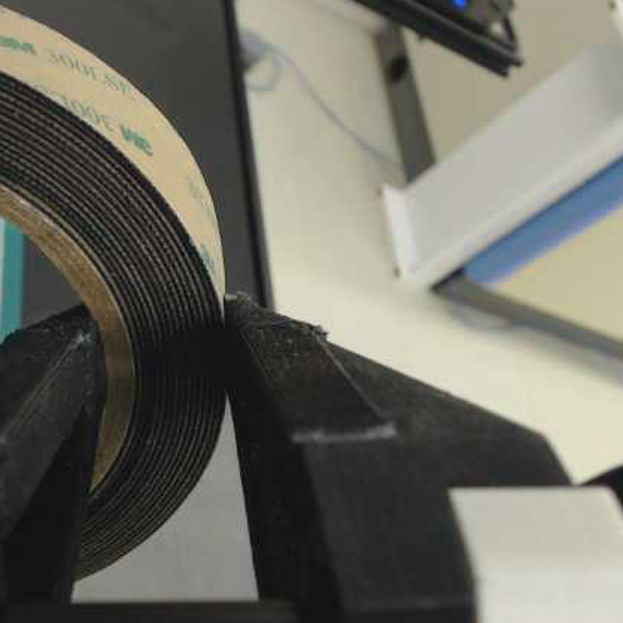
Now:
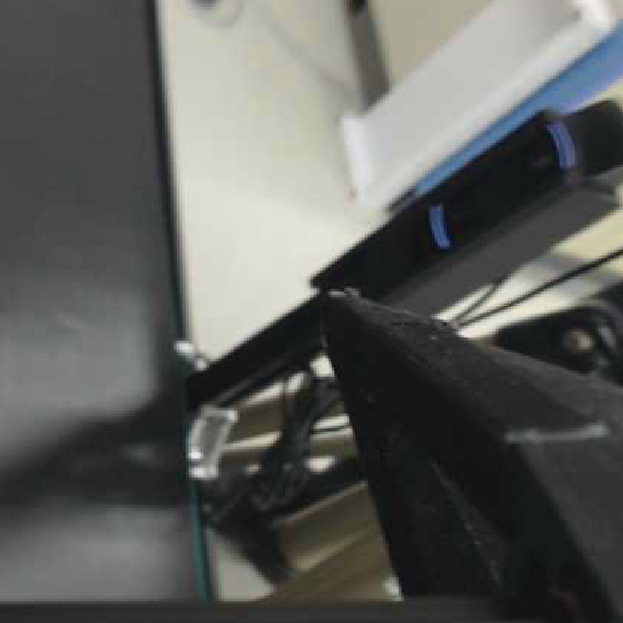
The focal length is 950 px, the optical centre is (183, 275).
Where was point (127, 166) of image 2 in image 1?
hidden
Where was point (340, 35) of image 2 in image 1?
[380, 102]
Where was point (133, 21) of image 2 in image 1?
[217, 110]
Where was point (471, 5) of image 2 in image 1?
[523, 74]
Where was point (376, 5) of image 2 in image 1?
[419, 74]
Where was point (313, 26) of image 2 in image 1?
[353, 92]
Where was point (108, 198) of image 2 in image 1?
hidden
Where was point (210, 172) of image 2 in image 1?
hidden
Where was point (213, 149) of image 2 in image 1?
hidden
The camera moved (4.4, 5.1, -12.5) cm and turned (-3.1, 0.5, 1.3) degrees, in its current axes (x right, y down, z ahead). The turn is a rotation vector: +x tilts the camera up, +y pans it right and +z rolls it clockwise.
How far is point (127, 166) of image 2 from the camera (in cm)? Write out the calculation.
In image 1: hidden, so can't triangulate
Estimated depth ≈ 55.6 cm
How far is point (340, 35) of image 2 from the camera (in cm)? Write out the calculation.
In image 1: (380, 102)
Lens distortion: small
With the camera's turn undone = (380, 102) rotated by (3.1, -0.5, -1.3) degrees = (369, 44)
Parallax in x = 369 − 340 = 29 px
Pixels from centre = 369 − 183 = 186 px
Depth = (focal length × move right − pixels from centre × move ahead) / parallax = (950 × 4.4 − 186 × (-12.5)) / 29 = (4180 − (-2325)) / 29 = 6505 / 29 = 224.3 cm
